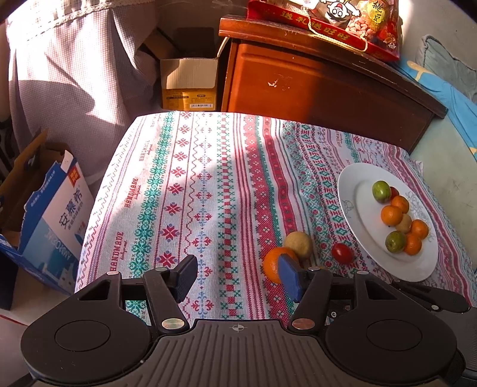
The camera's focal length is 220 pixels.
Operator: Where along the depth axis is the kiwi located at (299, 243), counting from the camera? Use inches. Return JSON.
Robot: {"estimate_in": 7.8}
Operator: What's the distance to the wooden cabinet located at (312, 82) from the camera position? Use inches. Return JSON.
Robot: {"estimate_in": 12.3}
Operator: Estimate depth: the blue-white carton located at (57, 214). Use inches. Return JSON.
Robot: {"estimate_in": 12.7}
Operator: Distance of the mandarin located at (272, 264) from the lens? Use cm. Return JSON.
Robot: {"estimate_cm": 18.5}
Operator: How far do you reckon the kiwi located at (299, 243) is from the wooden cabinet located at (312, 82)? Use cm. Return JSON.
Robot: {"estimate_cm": 27.0}
